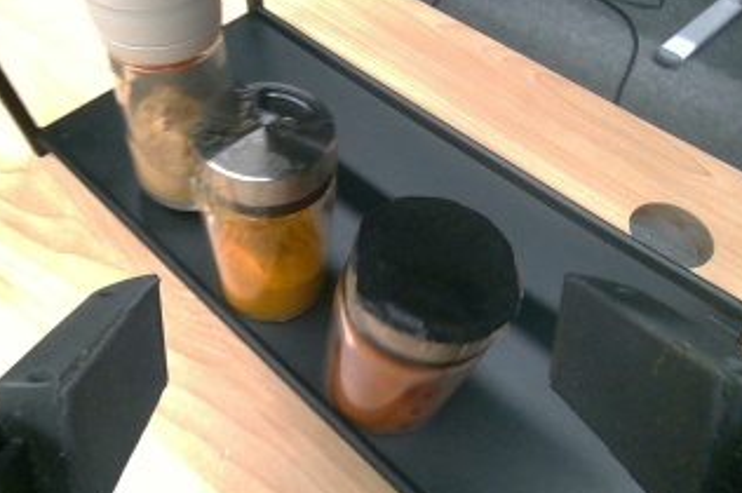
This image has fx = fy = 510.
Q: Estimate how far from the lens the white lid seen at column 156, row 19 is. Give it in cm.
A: Estimated at 20.3 centimeters.
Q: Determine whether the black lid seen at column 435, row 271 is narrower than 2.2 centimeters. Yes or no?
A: no
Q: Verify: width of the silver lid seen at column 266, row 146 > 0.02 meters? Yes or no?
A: yes
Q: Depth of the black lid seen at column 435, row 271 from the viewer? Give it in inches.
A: The camera is 6.1 inches from the black lid seen at column 435, row 271.
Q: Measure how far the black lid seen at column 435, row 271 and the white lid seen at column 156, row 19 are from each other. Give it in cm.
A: My estimate is 14.9 centimeters.
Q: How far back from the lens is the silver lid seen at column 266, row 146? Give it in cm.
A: I'd estimate 18.0 centimeters.
